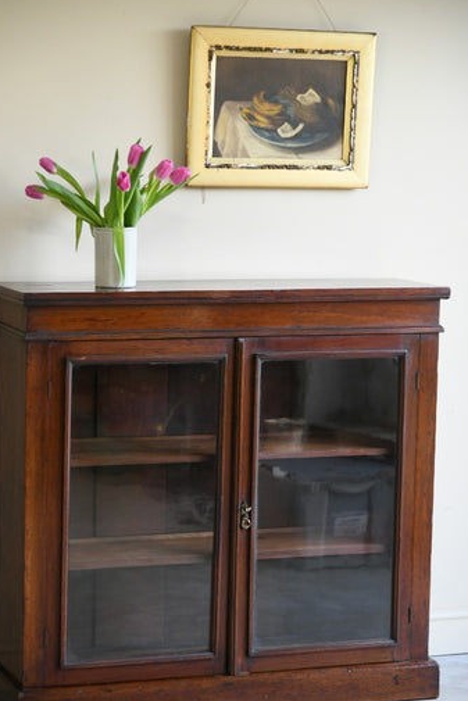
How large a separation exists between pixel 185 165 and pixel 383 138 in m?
0.66

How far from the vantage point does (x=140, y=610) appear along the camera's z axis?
3.49 meters

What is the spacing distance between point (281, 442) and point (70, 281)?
776 mm

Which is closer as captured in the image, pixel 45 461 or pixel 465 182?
pixel 45 461

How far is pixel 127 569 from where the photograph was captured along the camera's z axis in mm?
3466

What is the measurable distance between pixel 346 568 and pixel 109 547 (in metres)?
0.71

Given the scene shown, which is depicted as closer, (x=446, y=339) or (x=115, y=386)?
(x=115, y=386)

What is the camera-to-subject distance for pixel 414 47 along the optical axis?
3960 mm

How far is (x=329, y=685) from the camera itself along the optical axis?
3.65 metres

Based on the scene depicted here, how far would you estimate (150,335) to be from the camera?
133 inches

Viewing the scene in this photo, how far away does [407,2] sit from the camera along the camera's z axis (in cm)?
393

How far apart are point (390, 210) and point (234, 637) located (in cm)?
142

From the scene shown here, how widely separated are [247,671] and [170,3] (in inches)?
76.4

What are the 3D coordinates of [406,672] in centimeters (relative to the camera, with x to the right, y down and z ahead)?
(51, 95, 373)

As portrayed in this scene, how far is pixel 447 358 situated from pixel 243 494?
961mm

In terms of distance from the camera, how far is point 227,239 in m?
3.85

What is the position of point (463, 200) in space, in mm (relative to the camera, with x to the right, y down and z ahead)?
(737, -482, 4078)

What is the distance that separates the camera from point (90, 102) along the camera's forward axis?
3661 mm

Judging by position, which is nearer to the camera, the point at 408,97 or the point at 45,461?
the point at 45,461

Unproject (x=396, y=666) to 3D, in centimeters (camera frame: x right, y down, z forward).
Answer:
(48, 93, 373)

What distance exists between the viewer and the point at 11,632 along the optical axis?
11.4 feet
